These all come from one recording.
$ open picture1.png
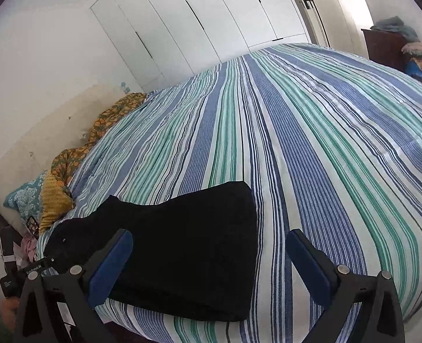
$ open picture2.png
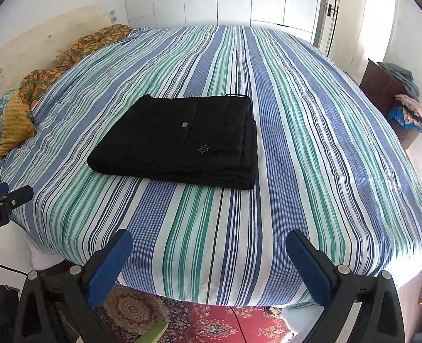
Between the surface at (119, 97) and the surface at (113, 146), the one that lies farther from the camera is the surface at (119, 97).
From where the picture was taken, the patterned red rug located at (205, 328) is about 18.9 inches away.
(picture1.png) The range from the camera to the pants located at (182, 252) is 8.0 inches.
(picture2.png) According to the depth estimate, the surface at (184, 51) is 28.3 inches from the camera.
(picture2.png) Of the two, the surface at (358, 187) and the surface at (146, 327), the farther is the surface at (146, 327).
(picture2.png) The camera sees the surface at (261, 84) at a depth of 19.3 inches.
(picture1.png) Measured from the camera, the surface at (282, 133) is 13.0 inches away.
